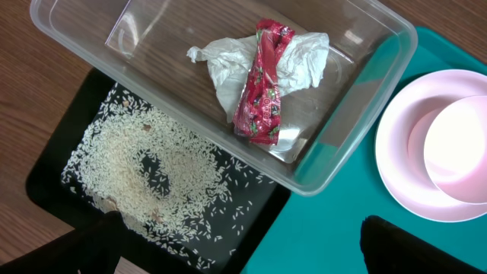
the red wrapper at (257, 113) L/R of the jaws: right
fingers-to-white napkin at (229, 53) vertical offset, gripper frame (centimeters; count down as positive): -3.8
the black tray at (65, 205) sideways correction (centimeters; use signs: + is left): 22.8
L/R of the white napkin w.r.t. gripper: left
the black tray depth (centimeters): 31.1
